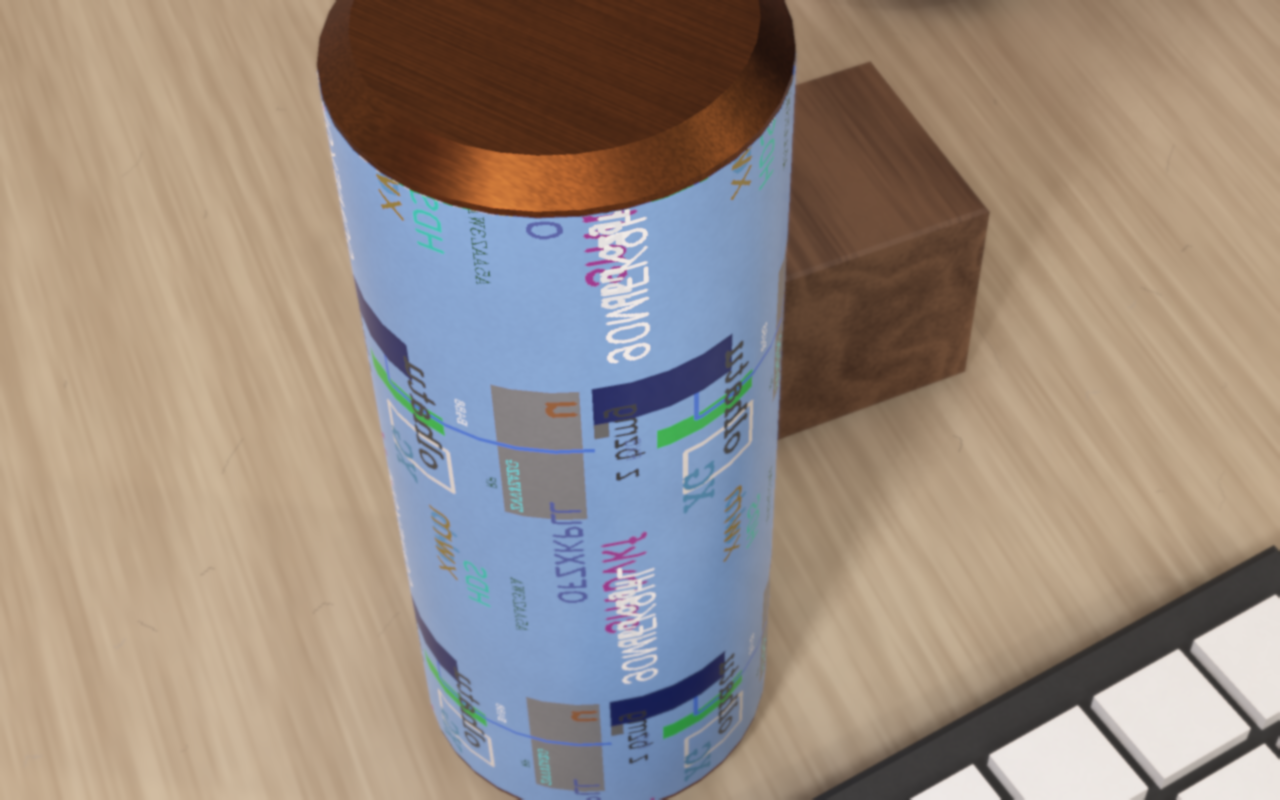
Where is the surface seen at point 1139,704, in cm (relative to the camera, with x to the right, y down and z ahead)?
(7.3, 4.5, 30.4)

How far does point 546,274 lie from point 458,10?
32 millimetres

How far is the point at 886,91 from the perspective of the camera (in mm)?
355

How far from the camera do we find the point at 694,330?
23.3 centimetres

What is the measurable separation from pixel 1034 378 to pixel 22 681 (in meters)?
0.179

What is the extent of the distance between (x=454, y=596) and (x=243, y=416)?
10.3cm

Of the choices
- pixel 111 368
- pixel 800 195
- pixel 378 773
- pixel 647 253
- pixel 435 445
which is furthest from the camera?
pixel 111 368

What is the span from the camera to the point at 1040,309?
1.238 feet

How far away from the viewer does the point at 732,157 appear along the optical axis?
217mm

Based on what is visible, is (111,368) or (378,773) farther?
(111,368)

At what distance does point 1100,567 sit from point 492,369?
14.5cm

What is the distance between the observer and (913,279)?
0.341m

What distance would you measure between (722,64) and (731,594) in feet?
0.285

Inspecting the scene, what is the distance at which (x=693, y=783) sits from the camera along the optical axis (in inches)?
12.23

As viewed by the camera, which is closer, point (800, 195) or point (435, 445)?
point (435, 445)

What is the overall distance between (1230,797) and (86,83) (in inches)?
10.42

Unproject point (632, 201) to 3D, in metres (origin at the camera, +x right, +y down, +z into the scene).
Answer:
(-0.001, -0.020, 0.213)

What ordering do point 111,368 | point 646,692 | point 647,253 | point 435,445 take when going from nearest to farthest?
1. point 647,253
2. point 435,445
3. point 646,692
4. point 111,368

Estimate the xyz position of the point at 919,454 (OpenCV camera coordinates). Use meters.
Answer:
(0.048, 0.009, 0.356)

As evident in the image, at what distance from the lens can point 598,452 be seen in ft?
0.795

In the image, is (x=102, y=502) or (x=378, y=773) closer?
(x=378, y=773)

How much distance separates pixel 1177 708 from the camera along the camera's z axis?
0.994 ft

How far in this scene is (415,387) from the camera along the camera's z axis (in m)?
0.244
